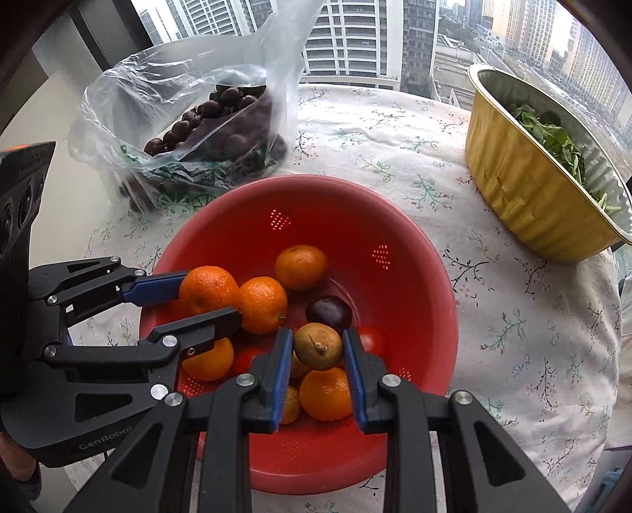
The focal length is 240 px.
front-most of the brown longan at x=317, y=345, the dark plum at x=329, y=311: The brown longan
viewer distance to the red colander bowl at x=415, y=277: 13.1 centimeters
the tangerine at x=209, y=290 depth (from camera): 13.1 centimeters
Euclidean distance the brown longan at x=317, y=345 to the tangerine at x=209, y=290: 7.0 centimeters
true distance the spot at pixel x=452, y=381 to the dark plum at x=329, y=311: 10.7 centimeters
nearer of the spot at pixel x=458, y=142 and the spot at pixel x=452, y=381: The spot at pixel x=452, y=381
